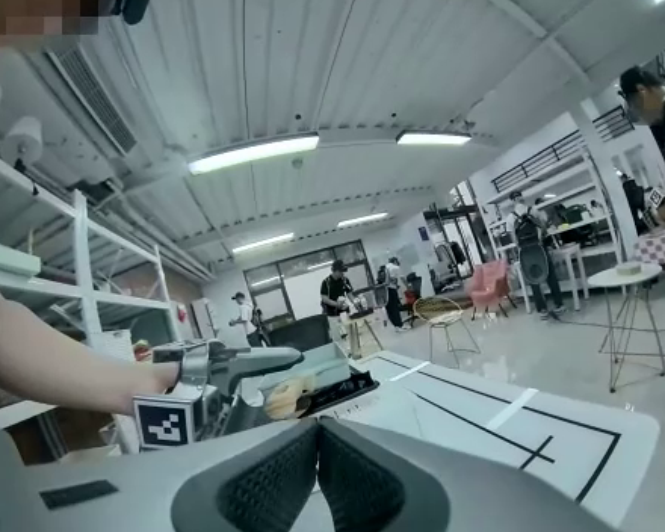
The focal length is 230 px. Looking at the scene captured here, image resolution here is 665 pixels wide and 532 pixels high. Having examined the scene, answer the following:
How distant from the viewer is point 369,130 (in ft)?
9.001

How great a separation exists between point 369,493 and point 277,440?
40 mm

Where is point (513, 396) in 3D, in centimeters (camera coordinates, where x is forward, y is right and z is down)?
(28.2, 30.1, 20.0)

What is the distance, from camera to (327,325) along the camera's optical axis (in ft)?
5.714

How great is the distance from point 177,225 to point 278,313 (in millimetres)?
2399

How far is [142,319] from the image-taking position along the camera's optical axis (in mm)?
1567

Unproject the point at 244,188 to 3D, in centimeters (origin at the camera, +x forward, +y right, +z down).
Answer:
(306.9, -122.1, -112.0)

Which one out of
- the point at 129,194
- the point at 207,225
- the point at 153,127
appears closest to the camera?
the point at 153,127

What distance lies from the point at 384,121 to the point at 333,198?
6.256 ft

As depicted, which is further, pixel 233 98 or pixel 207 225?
pixel 207 225

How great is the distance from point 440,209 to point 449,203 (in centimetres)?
25.5

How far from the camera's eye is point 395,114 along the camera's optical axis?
8.576ft

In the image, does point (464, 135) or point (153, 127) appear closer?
point (153, 127)

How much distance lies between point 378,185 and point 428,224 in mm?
1418

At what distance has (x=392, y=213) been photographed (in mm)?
4970

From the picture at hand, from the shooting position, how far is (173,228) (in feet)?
10.369

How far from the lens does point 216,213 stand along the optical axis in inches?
132.71

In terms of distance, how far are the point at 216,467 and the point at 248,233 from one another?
4.334m

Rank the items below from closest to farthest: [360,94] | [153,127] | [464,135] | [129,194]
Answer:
1. [153,127]
2. [129,194]
3. [360,94]
4. [464,135]

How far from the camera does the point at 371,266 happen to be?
489.2cm

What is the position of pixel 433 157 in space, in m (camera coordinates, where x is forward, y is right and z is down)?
(3.751, 1.736, -1.911)

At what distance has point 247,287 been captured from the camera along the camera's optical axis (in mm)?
4305

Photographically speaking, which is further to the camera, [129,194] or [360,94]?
[360,94]
